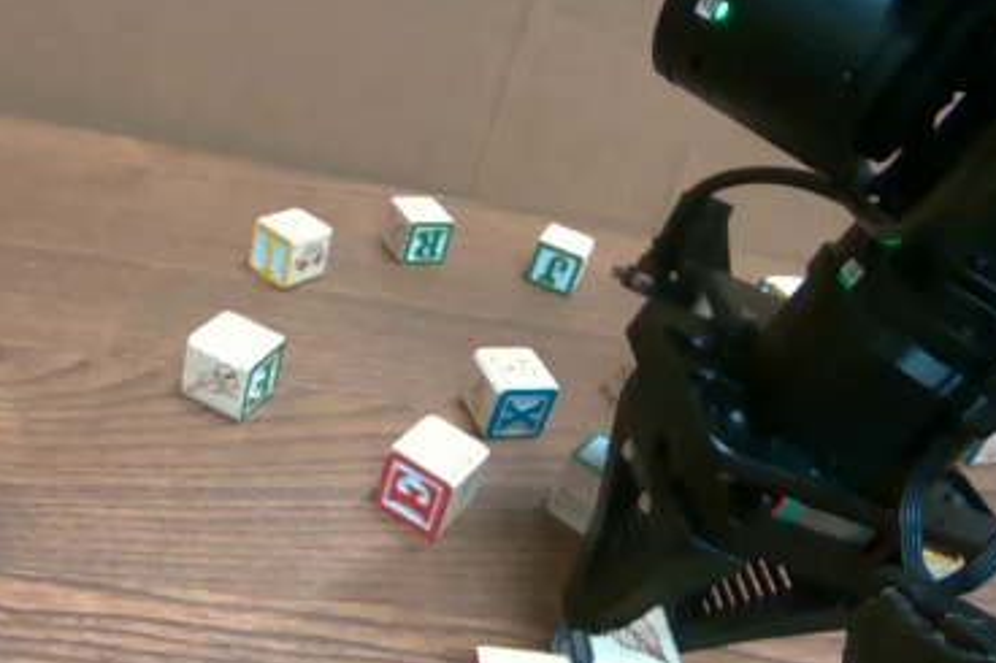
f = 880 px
Do you know how wide the pale wooden cube at 293,236 is, in centimeters?

Roughly 4.0 cm

What's the z-distance of the pale wooden cube at 293,236 from the camera, in centimeters?

Roughly 45.8 cm

The green-lettered cube at 420,223 — depth, in centimeters?

Roughly 51.1 cm

